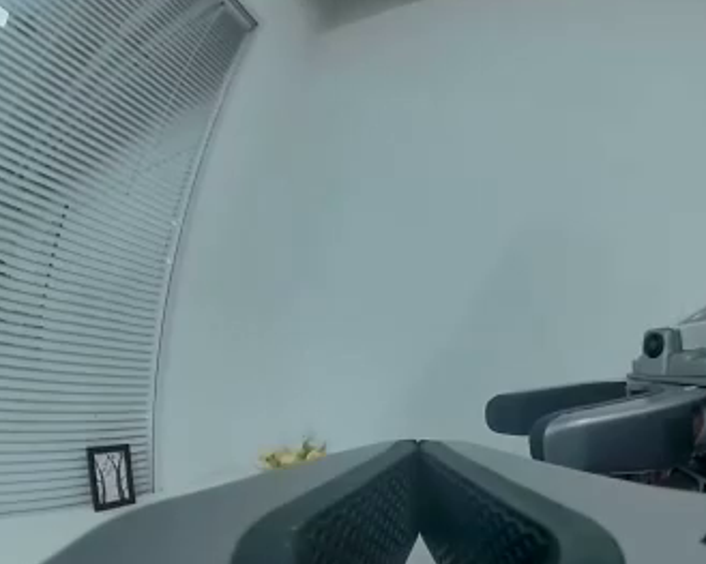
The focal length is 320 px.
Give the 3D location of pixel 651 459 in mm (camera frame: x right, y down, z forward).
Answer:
(120, 77, 88)

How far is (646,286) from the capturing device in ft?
1.878

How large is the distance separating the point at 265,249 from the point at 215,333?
0.343m

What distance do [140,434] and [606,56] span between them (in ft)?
6.064

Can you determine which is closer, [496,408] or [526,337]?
[496,408]

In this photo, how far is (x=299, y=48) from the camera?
1.382 meters

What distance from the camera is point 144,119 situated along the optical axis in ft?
2.860

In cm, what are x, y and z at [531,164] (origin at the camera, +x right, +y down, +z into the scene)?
(48.7, -33.9, 78.3)

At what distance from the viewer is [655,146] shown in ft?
1.979

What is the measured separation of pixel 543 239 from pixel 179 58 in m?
1.268

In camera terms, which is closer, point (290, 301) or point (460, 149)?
point (460, 149)

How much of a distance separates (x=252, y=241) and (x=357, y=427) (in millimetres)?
767

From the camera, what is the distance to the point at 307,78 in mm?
1367

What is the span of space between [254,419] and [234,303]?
40.6 centimetres

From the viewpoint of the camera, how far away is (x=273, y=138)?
51.23 inches

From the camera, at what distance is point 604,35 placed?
2.381 ft

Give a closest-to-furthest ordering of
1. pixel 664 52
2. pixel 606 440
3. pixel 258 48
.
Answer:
1. pixel 606 440
2. pixel 664 52
3. pixel 258 48

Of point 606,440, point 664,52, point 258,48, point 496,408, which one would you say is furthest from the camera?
point 258,48

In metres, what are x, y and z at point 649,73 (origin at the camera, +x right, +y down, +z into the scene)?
(0.879, -0.671, 0.631)

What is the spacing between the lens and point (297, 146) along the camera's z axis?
4.154 feet

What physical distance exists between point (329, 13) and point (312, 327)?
1.616 m

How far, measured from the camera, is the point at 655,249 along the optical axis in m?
0.574

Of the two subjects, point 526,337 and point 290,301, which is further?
point 290,301
